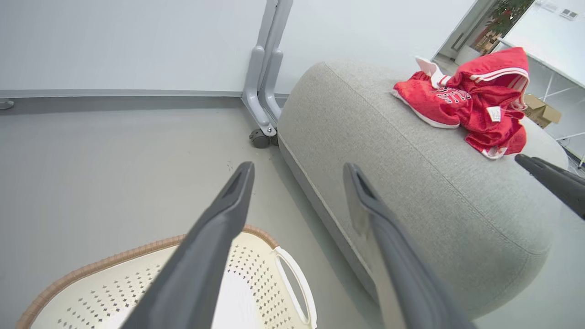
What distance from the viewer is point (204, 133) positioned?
667 mm

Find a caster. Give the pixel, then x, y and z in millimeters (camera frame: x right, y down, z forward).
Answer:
(262, 137), at (-88, -60, 683)

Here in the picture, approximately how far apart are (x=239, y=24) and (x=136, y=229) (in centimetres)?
54.7

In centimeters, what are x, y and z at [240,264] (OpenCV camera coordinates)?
(-8.9, 18.8, 38.8)

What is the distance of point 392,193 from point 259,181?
0.36 metres

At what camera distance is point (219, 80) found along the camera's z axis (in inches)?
26.88

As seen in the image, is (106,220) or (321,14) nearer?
(106,220)

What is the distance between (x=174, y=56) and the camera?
0.57 meters

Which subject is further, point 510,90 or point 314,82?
point 314,82

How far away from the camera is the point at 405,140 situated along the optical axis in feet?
1.20

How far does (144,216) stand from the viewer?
1.475 feet

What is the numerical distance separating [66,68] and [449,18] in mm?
1397

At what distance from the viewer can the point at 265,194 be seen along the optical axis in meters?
0.59

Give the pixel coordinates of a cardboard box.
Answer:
(541, 109)

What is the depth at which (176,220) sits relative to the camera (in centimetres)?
46.7

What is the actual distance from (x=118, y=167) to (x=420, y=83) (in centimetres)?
65.3

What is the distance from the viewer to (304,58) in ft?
2.56

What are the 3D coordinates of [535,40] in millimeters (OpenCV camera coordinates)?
(2808, -1337, 2376)

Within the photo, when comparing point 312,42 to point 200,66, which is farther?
point 312,42
